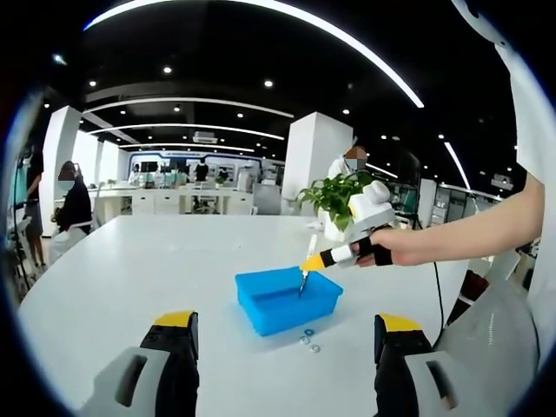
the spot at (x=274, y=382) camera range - 16.3 centimeters.
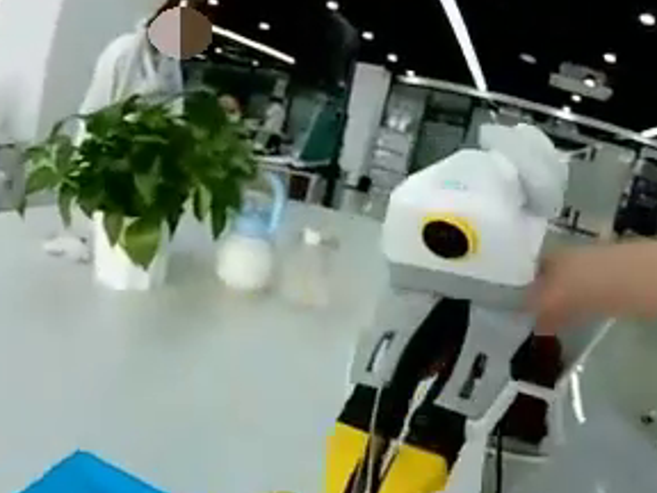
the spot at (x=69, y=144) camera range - 66.8 centimeters.
